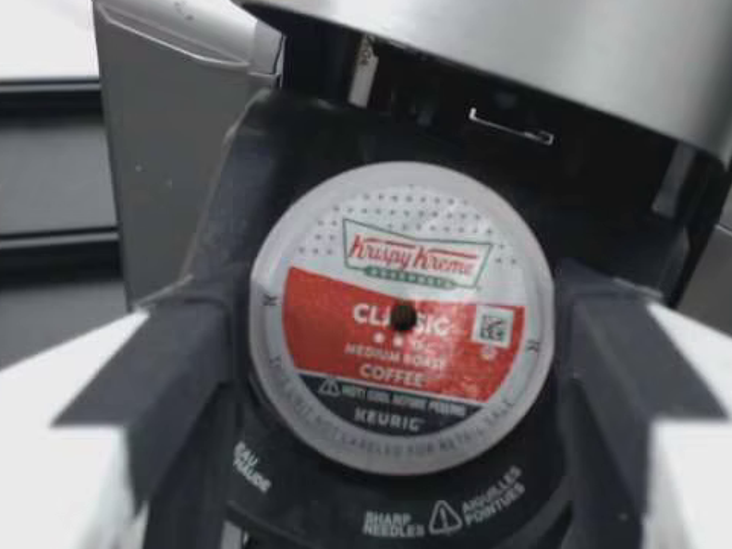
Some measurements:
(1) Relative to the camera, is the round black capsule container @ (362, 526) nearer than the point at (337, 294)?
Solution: no
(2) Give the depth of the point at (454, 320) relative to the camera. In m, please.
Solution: approx. 0.121 m
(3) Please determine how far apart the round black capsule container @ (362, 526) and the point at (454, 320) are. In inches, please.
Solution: approx. 2.6 in
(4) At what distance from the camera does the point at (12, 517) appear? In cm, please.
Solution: approx. 6.2 cm
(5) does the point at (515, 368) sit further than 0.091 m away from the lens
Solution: yes
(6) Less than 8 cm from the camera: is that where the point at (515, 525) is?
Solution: no
